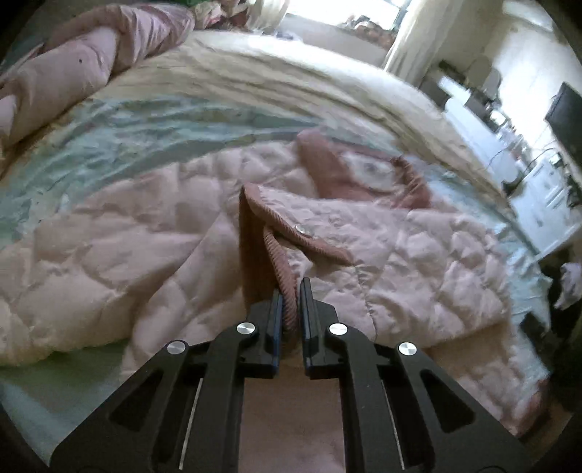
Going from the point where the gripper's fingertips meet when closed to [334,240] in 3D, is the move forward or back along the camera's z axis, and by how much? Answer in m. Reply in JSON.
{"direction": "forward", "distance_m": 0.028}

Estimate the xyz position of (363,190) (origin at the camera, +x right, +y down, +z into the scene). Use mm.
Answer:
(103, -59, 303)

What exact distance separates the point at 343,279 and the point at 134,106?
0.520 metres

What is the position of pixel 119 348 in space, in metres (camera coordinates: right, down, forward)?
(-0.148, 0.101, 0.131)

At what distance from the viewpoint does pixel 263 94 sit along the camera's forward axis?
1.493 feet

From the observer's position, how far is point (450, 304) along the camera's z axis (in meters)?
0.169

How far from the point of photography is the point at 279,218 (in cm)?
13.5

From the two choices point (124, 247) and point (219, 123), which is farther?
point (219, 123)

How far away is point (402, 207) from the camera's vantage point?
301mm

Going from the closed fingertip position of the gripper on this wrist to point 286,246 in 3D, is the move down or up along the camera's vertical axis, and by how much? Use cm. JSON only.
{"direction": "up", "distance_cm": 2.6}

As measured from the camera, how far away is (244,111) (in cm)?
37.0

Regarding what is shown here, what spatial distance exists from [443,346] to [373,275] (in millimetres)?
150

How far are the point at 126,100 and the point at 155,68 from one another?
265 millimetres

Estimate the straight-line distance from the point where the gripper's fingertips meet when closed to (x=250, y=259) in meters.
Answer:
0.031

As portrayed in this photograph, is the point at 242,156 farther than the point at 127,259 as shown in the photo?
Yes

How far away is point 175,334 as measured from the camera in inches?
5.54

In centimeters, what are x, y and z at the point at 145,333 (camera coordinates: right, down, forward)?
(-11.0, 7.7, 13.1)

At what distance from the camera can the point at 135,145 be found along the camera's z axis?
11.14 inches

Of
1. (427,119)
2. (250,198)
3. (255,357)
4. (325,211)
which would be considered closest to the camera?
(255,357)

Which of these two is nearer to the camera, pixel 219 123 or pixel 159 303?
pixel 159 303

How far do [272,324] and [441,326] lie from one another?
0.166 metres

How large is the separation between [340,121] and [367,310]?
1.458 feet

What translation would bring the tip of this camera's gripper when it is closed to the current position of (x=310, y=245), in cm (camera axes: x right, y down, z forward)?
(1.3, -2.6, 0.8)

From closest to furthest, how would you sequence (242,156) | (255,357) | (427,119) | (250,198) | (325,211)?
(255,357), (250,198), (325,211), (242,156), (427,119)

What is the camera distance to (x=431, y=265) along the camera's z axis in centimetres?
18.4

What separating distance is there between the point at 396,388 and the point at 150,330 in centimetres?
16.4

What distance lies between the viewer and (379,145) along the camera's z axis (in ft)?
1.420
